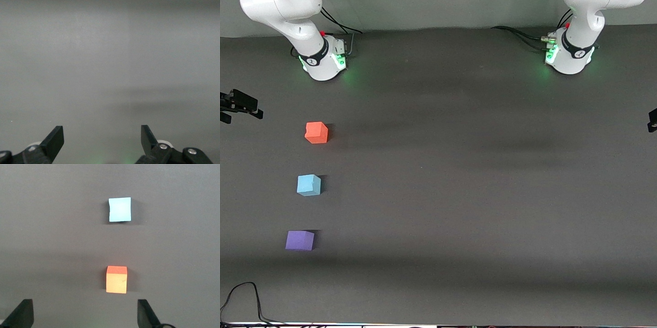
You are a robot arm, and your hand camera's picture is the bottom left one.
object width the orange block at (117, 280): 0.062 m
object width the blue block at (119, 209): 0.059 m
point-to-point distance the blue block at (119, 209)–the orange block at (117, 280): 0.206 m
